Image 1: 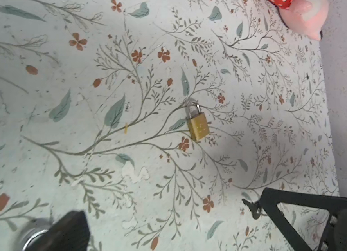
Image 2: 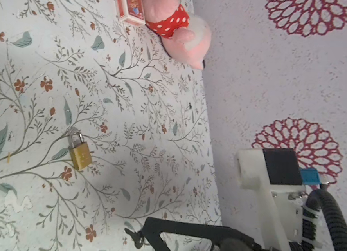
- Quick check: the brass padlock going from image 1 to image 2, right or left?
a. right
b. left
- b
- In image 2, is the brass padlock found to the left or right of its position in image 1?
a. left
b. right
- a
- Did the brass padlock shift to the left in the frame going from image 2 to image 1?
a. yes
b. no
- b
